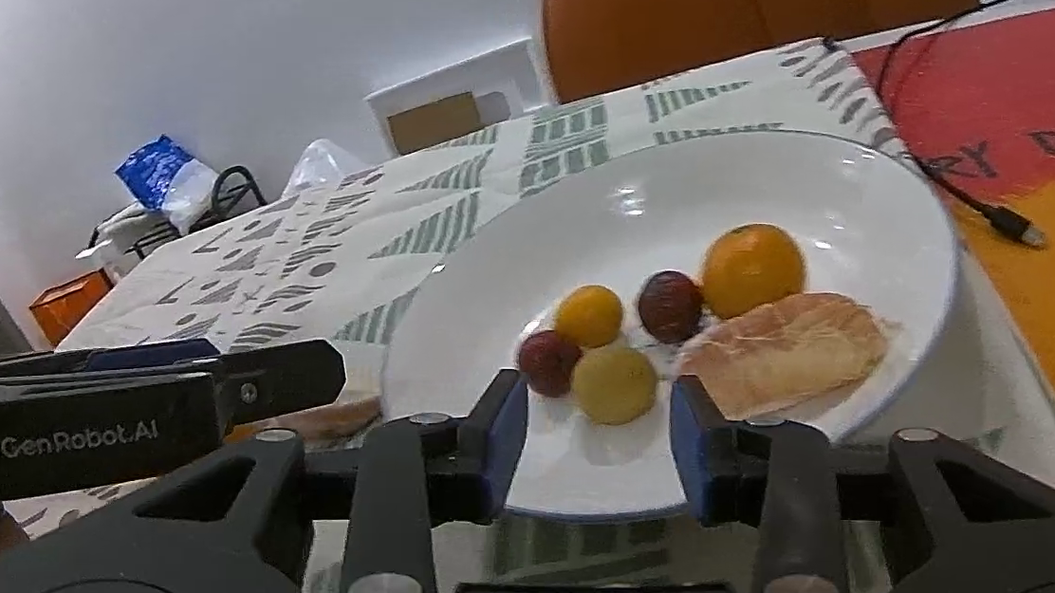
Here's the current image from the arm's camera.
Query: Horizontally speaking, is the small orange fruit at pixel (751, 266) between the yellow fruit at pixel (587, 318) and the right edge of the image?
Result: Yes
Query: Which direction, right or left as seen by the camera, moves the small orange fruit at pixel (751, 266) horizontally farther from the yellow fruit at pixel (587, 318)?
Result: Right
